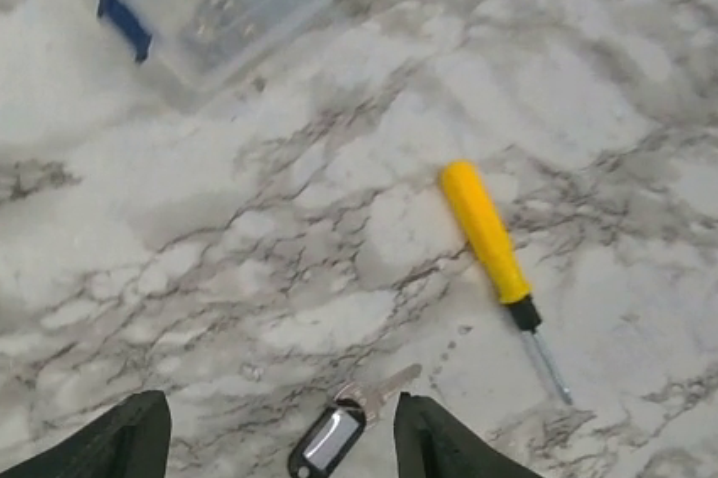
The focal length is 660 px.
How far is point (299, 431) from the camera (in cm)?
31.8
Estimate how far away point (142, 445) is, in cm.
12.9
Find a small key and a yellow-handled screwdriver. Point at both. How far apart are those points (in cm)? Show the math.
Small key: pixel (357, 406), depth ≈ 32.7 cm
Yellow-handled screwdriver: pixel (462, 183), depth ≈ 35.4 cm
Offset across the image ≈ 13.0 cm
Depth offset = 35.4 - 32.7 = 2.7 cm
Straight-line distance = √(offset across the image² + depth offset²) = √(13.0² + 2.7²) = 13.3 cm
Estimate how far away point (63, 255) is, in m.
0.288
